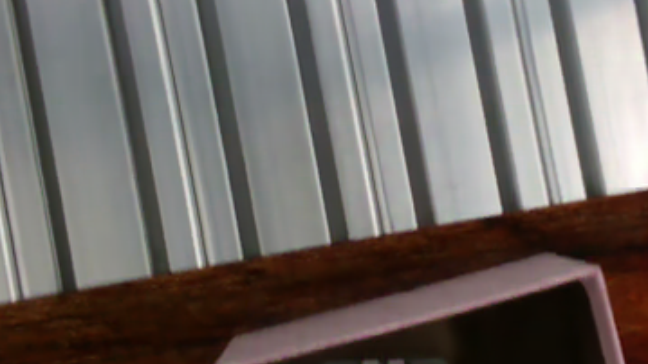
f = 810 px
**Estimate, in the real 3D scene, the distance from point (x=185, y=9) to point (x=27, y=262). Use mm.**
131 millimeters

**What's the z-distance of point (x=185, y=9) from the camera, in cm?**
37.2 centimeters

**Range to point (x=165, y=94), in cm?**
37.2 centimeters

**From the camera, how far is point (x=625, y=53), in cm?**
37.2 centimeters

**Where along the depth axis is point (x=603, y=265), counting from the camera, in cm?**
36.9 centimeters

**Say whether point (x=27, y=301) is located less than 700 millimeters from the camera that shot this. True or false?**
True

